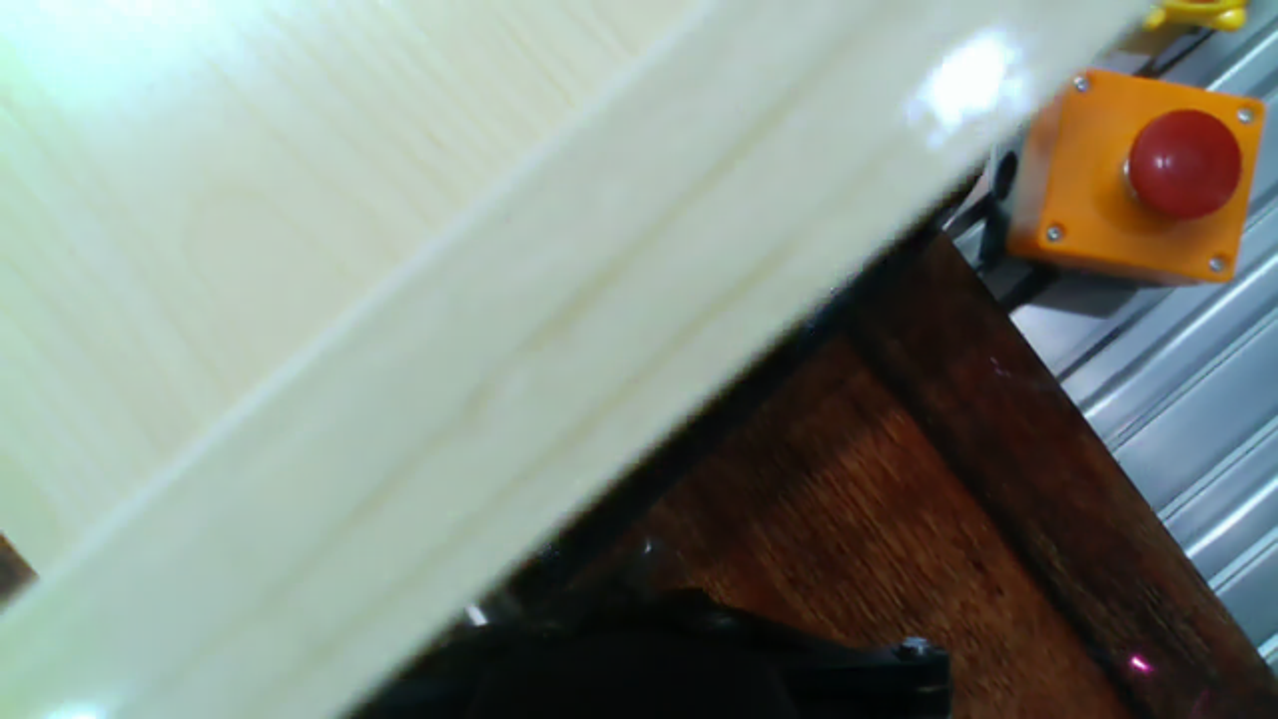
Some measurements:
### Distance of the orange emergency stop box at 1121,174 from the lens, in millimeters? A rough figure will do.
347 mm.

